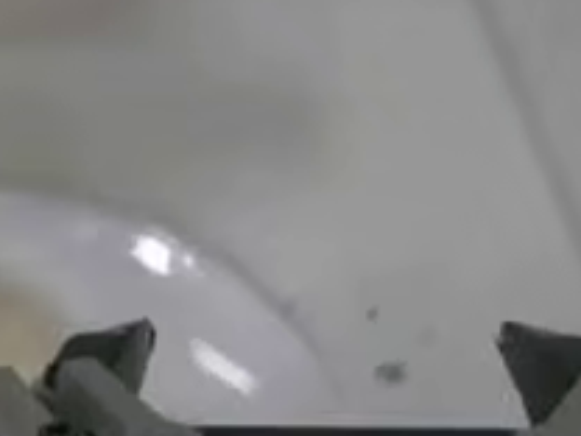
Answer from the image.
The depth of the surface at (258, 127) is 17.1 inches.
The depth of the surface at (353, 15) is 18.8 inches.
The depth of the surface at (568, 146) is 19.7 inches.
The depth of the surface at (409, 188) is 17.9 inches.
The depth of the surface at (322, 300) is 16.1 inches.
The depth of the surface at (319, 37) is 18.3 inches.
